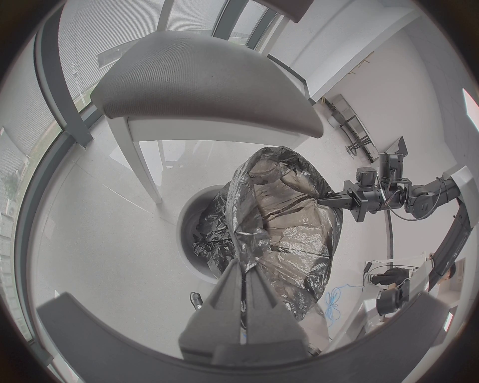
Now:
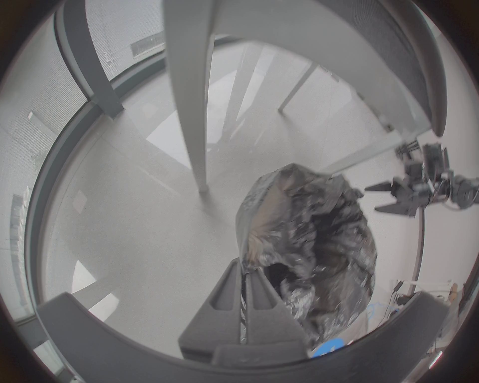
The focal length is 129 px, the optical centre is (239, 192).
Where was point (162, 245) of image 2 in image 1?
[131, 247]
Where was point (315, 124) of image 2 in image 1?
hidden
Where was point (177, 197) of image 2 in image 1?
[140, 209]
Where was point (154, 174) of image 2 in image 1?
[121, 192]
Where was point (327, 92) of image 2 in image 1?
hidden
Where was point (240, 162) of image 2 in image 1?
[187, 178]
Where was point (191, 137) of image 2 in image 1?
[139, 173]
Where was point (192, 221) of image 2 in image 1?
[152, 226]
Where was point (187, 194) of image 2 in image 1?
[147, 206]
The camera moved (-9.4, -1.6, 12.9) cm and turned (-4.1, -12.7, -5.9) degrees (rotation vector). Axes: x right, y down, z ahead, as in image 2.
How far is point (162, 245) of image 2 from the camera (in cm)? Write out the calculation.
In image 1: (131, 247)
Lens distortion: too large to triangulate
Estimated depth ~ 30.3 cm
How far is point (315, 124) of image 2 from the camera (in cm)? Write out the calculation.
In image 1: hidden, so can't triangulate
Estimated depth ~ 57.1 cm
